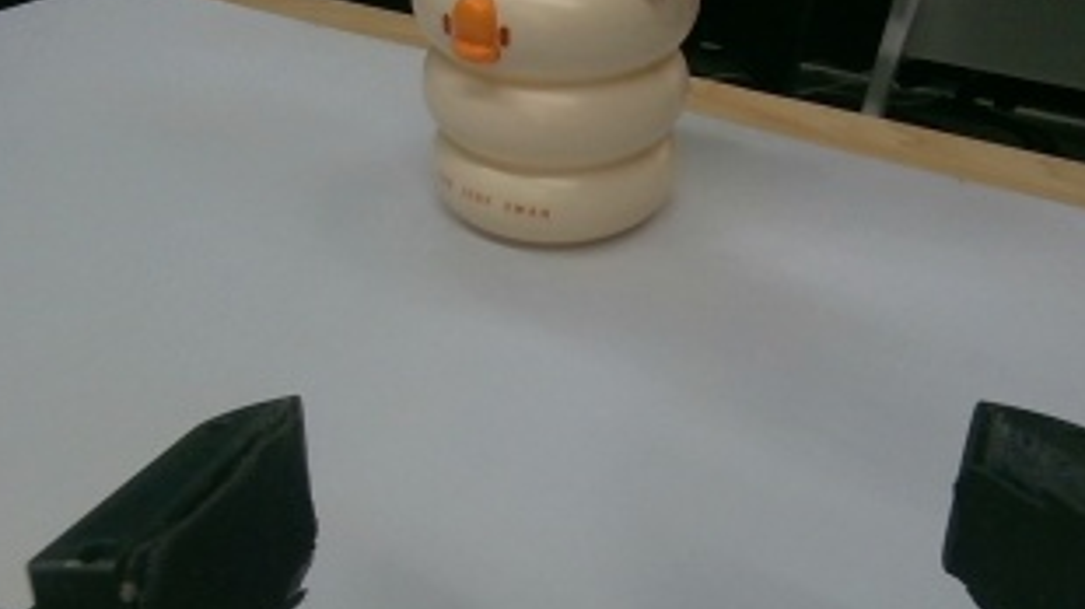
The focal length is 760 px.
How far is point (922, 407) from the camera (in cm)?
23.6
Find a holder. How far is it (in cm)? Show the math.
Position in the image: (558, 110)
Opposite edges: (432, 112), (680, 112)
Apparent size = 680 − 432 = 248 px
Actual size ≈ 9.1 cm
Depth = focal length × actual size ÷ apparent size = 760 × 9.1 ÷ 248 = 27.9 cm
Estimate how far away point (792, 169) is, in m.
0.350
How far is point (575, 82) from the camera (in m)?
0.255
